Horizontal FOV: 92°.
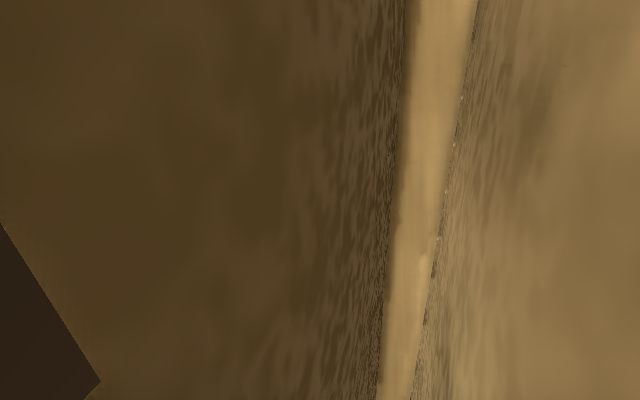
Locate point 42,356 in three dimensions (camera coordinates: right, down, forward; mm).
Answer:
(-59, 33, 66)

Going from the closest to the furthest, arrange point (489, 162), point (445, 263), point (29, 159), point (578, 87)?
point (29, 159) < point (578, 87) < point (489, 162) < point (445, 263)

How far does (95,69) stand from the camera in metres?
0.069

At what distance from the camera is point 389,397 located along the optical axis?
1164mm

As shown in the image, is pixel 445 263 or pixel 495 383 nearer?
pixel 495 383

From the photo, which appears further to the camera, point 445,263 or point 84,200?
point 445,263

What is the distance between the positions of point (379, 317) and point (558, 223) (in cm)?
83.0

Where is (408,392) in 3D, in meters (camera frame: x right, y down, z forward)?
(0.316, 0.687, 1.113)

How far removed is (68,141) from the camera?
2.58 inches

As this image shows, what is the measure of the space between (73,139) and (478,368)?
24.1cm

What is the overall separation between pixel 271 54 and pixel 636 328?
14.9 cm

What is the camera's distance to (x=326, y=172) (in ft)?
0.784

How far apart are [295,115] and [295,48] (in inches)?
1.32

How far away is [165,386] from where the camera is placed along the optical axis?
0.335 feet

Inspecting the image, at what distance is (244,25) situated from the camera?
11.8cm

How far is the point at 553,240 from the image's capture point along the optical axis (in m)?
0.117

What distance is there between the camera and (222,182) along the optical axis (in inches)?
4.62

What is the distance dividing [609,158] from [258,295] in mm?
145

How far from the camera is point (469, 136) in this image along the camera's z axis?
40.9 centimetres

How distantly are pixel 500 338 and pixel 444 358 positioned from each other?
0.784 feet

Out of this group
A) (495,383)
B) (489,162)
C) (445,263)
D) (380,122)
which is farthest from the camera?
(445,263)

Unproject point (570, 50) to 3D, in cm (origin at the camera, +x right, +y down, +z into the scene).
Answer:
(10.0, -6.0, 12.4)
